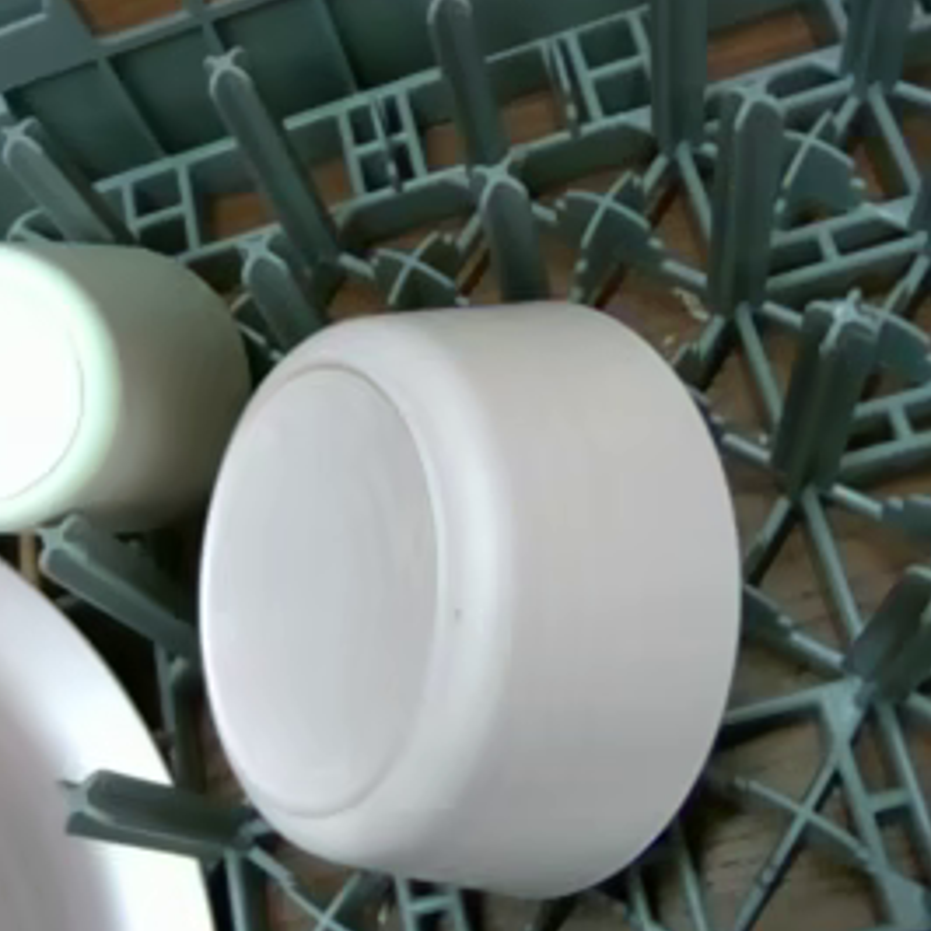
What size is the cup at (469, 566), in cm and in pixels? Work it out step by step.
True span: about 10.0 cm
Opposite edges: (469, 309), (469, 883)
Span in the image = 883 - 309 = 574 px
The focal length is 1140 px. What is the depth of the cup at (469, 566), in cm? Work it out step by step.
Depth = focal length * true span / span in the image = 1140 * 10.0 / 574 = 19.9 cm
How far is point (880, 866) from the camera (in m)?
0.243
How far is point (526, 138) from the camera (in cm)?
33.7
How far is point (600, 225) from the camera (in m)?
0.298
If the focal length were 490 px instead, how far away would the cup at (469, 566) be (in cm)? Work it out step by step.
Depth = focal length * true span / span in the image = 490 * 10.0 / 574 = 8.5 cm
